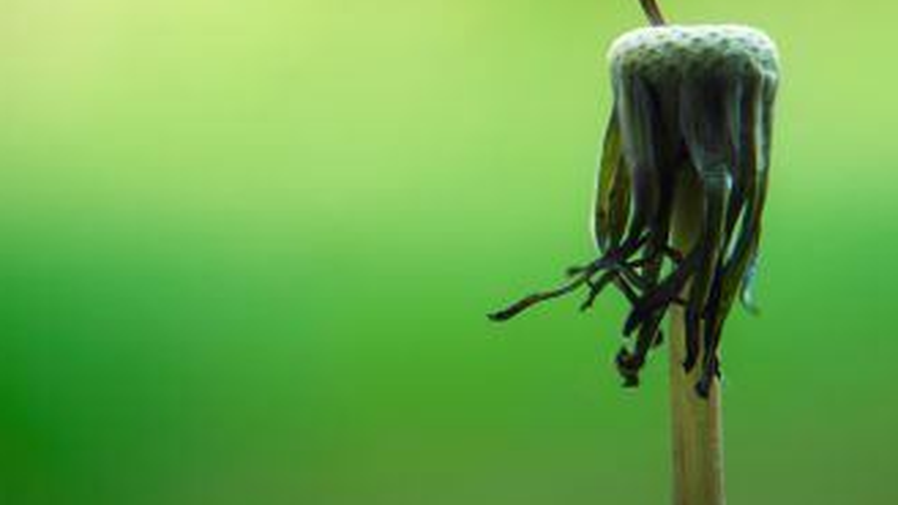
Depth estimate for pixel 577,334, please.
Options: 9.8 in | 2.8 in | 5.2 in | 1.5 in
=> 5.2 in
depth of the wilted flower head at 681,186
Options: 4.1 in | 7.4 in
=> 4.1 in
Judging from the image, how far is pixel 367,399 from the wilted flower head at 681,186?
Options: 0.2 in | 1.5 in | 0.4 in | 0.8 in
=> 1.5 in
Find the depth of pixel 571,367.
Options: 10.7 in | 7.5 in | 5.2 in | 15.4 in
=> 5.2 in
Guess how far pixel 55,356 is from the lens.
Options: 2.4 in | 5.3 in | 0.5 in | 1.1 in
=> 5.3 in
How far does pixel 367,399 lie from the point of view of this shot?
Options: 5.2 in | 8.2 in | 20.1 in | 12.8 in
=> 5.2 in
